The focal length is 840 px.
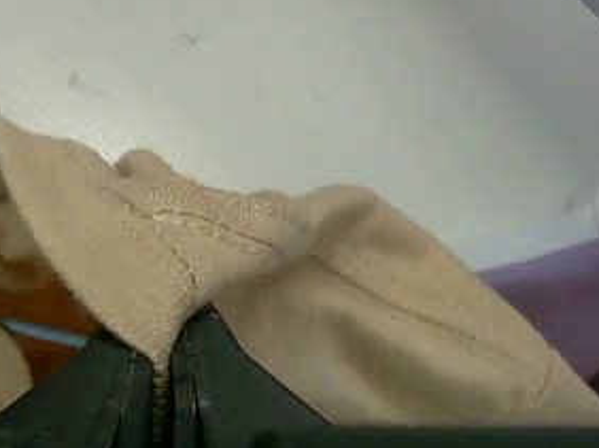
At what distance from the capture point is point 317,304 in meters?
0.16

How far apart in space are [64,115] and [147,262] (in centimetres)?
41.6

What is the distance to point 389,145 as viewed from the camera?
58.2 centimetres

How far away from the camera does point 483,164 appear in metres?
0.60

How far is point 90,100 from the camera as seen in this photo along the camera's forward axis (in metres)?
0.53

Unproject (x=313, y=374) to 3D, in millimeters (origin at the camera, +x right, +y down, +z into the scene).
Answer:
(2, 29, 165)

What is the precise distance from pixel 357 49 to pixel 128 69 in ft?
0.55

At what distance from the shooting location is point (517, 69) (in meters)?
0.64

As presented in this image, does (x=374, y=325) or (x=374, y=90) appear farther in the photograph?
(x=374, y=90)

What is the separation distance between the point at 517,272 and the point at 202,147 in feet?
0.86

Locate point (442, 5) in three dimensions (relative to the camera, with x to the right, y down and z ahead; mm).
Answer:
(106, -165, 647)

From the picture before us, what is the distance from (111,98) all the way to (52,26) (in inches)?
2.66

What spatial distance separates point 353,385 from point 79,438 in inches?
3.71

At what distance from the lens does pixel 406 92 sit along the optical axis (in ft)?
1.98

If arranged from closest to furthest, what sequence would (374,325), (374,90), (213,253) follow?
(213,253)
(374,325)
(374,90)

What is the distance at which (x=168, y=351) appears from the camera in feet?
0.38

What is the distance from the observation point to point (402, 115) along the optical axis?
0.59m

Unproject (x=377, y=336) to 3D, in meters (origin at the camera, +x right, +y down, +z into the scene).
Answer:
(0.014, 0.021, 0.164)

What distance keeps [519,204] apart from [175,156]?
236 mm

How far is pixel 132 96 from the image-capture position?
53.9cm

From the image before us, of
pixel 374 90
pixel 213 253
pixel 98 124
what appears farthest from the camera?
pixel 374 90

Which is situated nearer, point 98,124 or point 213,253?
point 213,253
